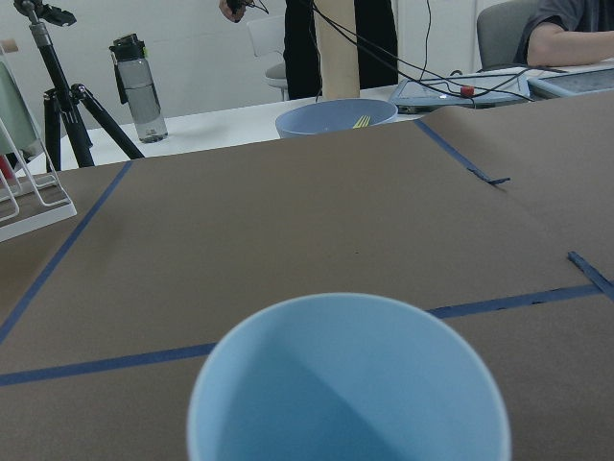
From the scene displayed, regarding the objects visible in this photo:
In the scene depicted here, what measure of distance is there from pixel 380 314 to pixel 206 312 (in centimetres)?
18.1

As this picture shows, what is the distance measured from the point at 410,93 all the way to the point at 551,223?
2.497ft

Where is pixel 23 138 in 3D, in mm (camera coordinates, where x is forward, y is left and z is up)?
(475, 303, 101)

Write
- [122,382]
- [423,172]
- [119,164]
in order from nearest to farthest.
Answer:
[122,382] < [423,172] < [119,164]

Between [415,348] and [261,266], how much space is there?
212 mm

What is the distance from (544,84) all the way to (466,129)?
1.813ft

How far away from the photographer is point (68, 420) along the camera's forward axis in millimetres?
240

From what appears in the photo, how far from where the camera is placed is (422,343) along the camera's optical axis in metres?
0.146

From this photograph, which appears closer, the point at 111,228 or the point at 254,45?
the point at 111,228

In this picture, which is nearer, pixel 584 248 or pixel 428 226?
pixel 584 248

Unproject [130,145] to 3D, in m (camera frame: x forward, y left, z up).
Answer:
(0.822, 0.325, 0.162)

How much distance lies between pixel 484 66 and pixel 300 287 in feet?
5.276

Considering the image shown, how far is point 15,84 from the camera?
458mm

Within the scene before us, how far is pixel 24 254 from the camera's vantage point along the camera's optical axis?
0.414 metres

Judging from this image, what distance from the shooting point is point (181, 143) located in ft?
3.374

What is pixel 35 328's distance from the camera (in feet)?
1.028

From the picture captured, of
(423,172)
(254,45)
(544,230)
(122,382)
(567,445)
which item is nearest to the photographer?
(567,445)

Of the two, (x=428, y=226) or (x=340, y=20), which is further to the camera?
(x=340, y=20)

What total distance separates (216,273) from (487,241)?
0.689 ft

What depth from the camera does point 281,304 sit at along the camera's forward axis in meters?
0.155

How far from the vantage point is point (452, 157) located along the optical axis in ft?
1.612

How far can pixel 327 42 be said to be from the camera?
1108 millimetres

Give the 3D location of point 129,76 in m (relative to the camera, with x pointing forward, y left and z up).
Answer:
(0.983, 0.394, 0.346)
